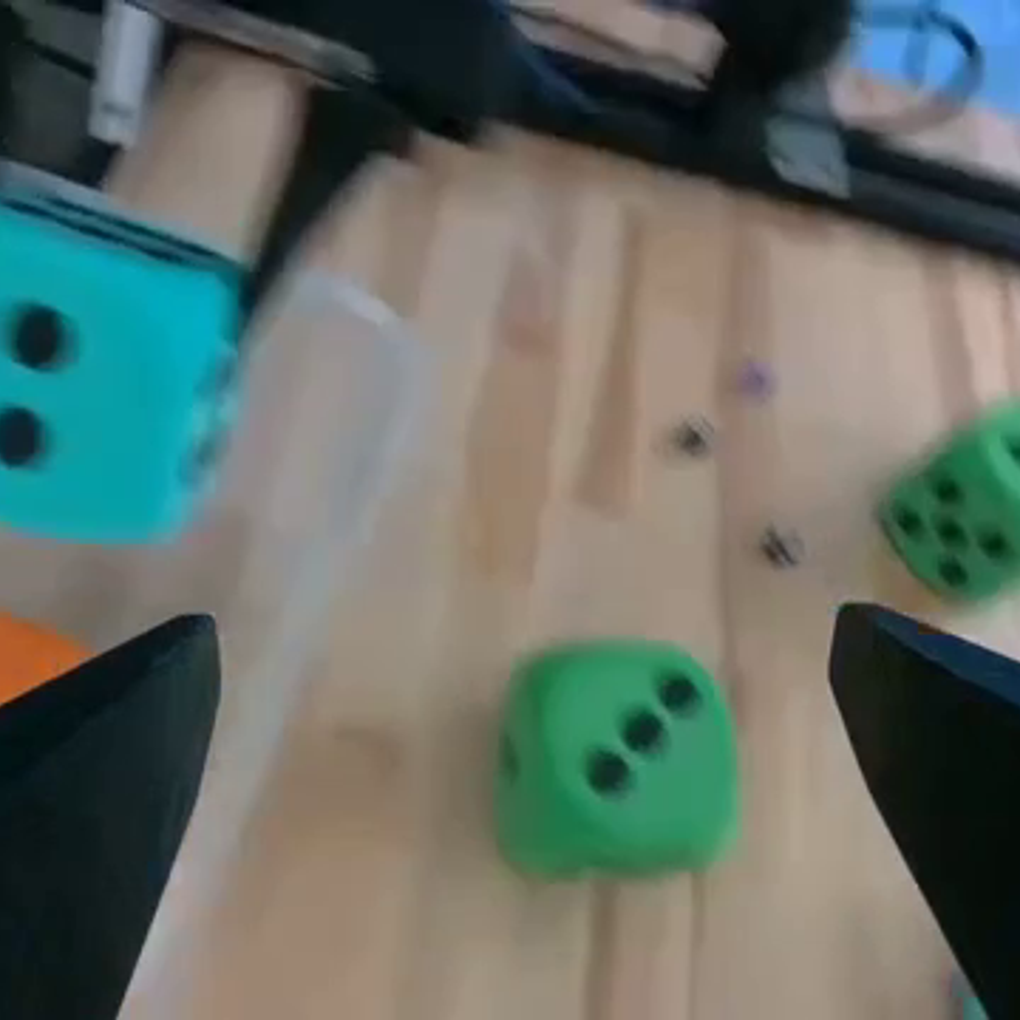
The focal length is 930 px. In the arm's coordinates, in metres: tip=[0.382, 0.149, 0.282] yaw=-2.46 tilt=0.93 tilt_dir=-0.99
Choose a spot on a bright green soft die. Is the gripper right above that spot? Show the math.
Bright green soft die: at (619, 732)
Spot straight below the gripper: (384, 954)
Gap right in the picture ≈ 0.077 m
Gap up in the picture ≈ 0.066 m
Picture right, in the arm's axes = (cos(yaw), sin(yaw)) = (cos(-2.46), sin(-2.46)) = (-0.777, -0.630)
Picture up, in the arm's axes = (-sin(yaw), cos(yaw)) = (0.630, -0.777)
Move = gap right × picture right + gap up × picture up = 0.077 × (-0.777, -0.630) + 0.066 × (0.630, -0.777) = (-0.018, -0.100) m
Target = tip + move = (0.382, 0.149) + (-0.018, -0.100) = (0.364, 0.049) m
Distance to move = √((-0.018)² + (-0.100)²) = 0.102 m
Lined up (within 0.02 m)? 0.102 ≥ 0.02, so no
